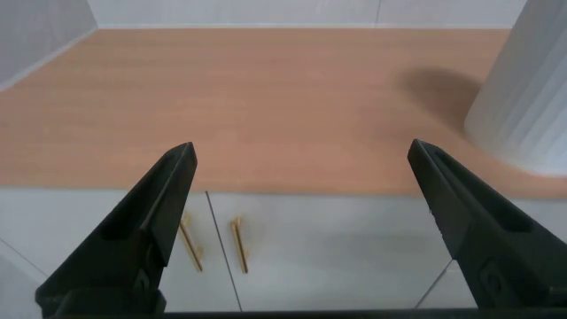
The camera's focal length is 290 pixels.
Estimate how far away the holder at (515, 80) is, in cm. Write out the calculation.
Actual size ≈ 16.7 cm
Edge pixels: (515, 21), (515, 166)
Size in pixels = 166 - 21 = 145 px
Depth = focal length × actual size / size in pixels = 290 × 16.7 / 145 = 33.4 cm
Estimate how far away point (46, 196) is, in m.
0.389
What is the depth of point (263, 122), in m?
0.449
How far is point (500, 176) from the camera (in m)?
0.357
